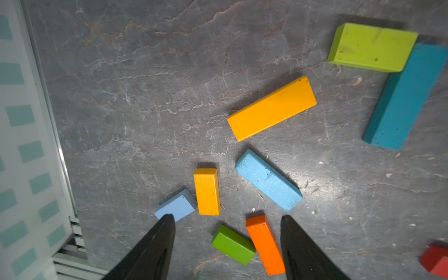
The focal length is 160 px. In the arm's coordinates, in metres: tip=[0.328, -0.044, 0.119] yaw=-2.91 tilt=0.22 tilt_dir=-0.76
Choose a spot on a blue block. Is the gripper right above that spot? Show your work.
Blue block: pixel (252, 167)
Where the gripper would land: (236, 152)
Offset right in the picture ≈ 0.020 m
Offset up in the picture ≈ -0.012 m
Picture right, in the arm's axes = (cos(yaw), sin(yaw)) = (cos(-2.91), sin(-2.91)) = (-0.973, -0.230)
Picture up, in the arm's axes = (-sin(yaw), cos(yaw)) = (0.230, -0.973)
Move = offset right × picture right + offset up × picture up = 0.020 × (-0.973, -0.230) + (-0.012) × (0.230, -0.973) = (-0.022, 0.007) m
Target = tip + move = (0.328, -0.044) + (-0.022, 0.007) = (0.306, -0.037) m
Length of the move = √((-0.022)² + 0.007²) = 0.023 m
Lined up (within 0.02 m)? 0.023 ≥ 0.02, so no
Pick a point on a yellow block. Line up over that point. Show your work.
Yellow block: pixel (291, 99)
Where the gripper would land: (236, 152)
Offset right in the picture ≈ 0.056 m
Offset up in the picture ≈ 0.063 m
Picture right, in the arm's axes = (cos(yaw), sin(yaw)) = (cos(-2.91), sin(-2.91)) = (-0.973, -0.230)
Picture up, in the arm's axes = (-sin(yaw), cos(yaw)) = (0.230, -0.973)
Move = offset right × picture right + offset up × picture up = 0.056 × (-0.973, -0.230) + 0.063 × (0.230, -0.973) = (-0.040, -0.074) m
Target = tip + move = (0.328, -0.044) + (-0.040, -0.074) = (0.288, -0.118) m
Length of the move = √((-0.040)² + (-0.074)²) = 0.084 m
Lined up before the move (within 0.02 m)? 0.084 ≥ 0.02, so no
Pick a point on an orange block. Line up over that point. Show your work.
Orange block: pixel (257, 225)
Where the gripper would land: (236, 152)
Offset right in the picture ≈ 0.030 m
Offset up in the picture ≈ -0.092 m
Picture right, in the arm's axes = (cos(yaw), sin(yaw)) = (cos(-2.91), sin(-2.91)) = (-0.973, -0.230)
Picture up, in the arm's axes = (-sin(yaw), cos(yaw)) = (0.230, -0.973)
Move = offset right × picture right + offset up × picture up = 0.030 × (-0.973, -0.230) + (-0.092) × (0.230, -0.973) = (-0.050, 0.083) m
Target = tip + move = (0.328, -0.044) + (-0.050, 0.083) = (0.278, 0.039) m
Length of the move = √((-0.050)² + 0.083²) = 0.097 m
Lined up before the move (within 0.02 m)? 0.097 ≥ 0.02, so no
